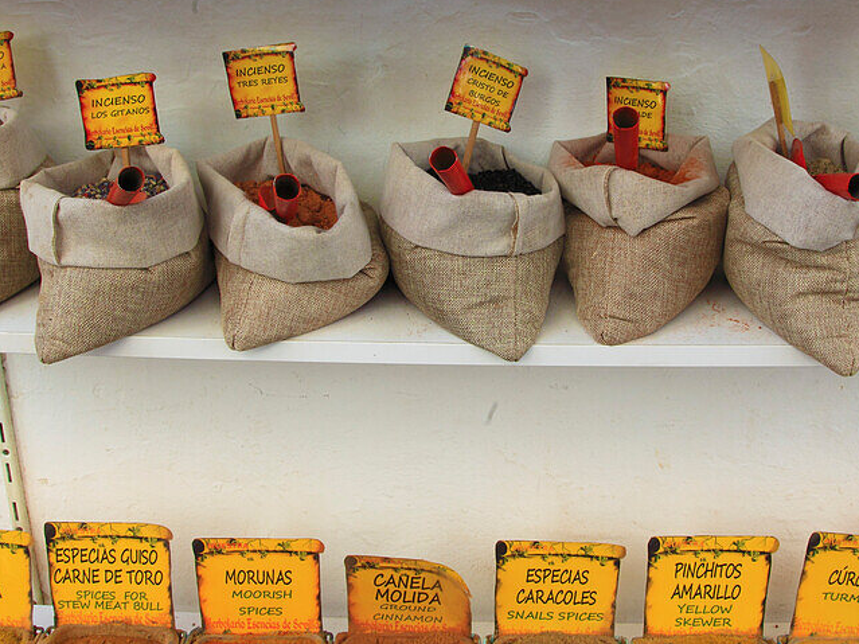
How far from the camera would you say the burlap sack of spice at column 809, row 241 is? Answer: 89.5 centimetres
